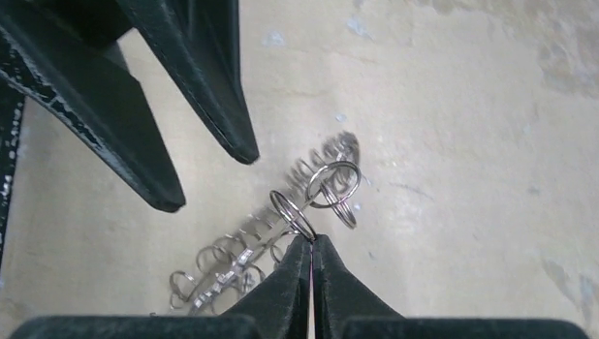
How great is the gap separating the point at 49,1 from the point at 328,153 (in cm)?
20.3

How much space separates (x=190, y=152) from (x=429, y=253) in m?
0.182

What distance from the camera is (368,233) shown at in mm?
288

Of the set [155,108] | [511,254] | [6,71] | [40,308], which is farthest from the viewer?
[155,108]

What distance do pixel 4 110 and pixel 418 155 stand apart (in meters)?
0.296

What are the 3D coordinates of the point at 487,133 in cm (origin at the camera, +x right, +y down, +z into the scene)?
(14.6, -2.8, 32.5)

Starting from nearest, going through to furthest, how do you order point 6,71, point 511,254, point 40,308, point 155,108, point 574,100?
1. point 6,71
2. point 40,308
3. point 511,254
4. point 155,108
5. point 574,100

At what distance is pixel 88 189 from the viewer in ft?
0.941

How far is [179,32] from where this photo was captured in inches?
4.42

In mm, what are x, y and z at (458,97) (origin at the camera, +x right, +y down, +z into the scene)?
(128, -57, 336)

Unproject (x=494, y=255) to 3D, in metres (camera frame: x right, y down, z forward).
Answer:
(0.138, 0.060, 0.288)

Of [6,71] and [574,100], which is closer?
[6,71]

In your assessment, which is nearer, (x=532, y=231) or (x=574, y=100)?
(x=532, y=231)

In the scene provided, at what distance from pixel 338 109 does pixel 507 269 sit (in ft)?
0.551

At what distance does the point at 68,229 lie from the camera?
27.6 centimetres

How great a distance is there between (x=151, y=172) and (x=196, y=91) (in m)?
0.030

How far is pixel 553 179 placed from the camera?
313mm

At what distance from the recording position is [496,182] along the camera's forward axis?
30.9 centimetres

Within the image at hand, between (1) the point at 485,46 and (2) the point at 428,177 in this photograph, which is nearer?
(2) the point at 428,177

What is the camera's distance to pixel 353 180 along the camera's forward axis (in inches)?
11.86

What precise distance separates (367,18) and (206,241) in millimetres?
225

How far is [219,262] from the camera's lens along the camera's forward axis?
0.898 ft

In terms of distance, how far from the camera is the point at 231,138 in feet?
0.399
